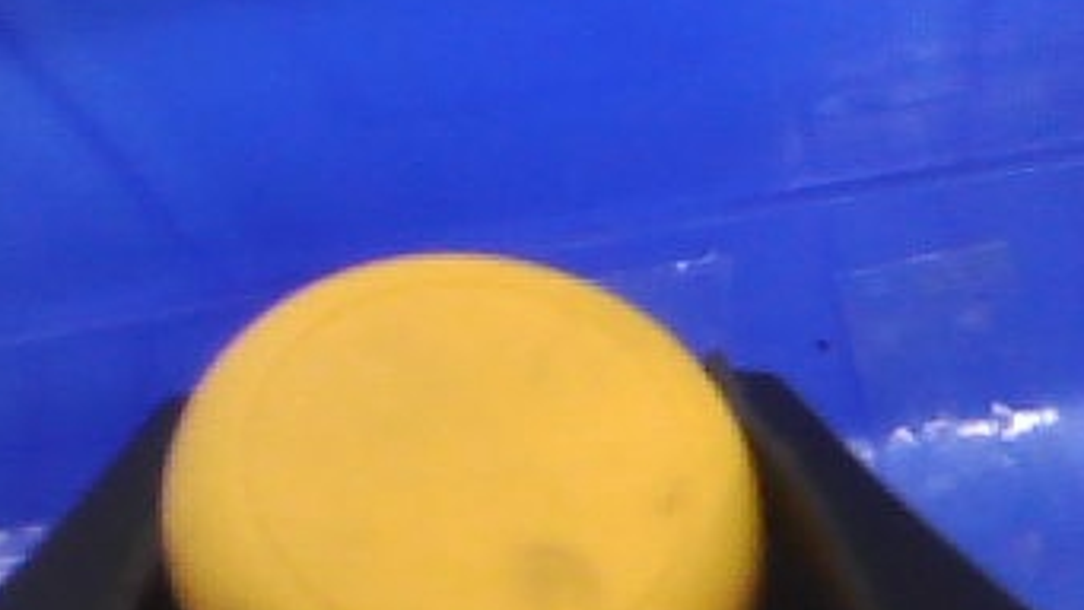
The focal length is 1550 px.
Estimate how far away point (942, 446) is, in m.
0.258
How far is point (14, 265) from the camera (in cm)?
27.2
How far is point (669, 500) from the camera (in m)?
0.090
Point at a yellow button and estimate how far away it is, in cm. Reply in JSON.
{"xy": [465, 494], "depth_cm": 9.0}
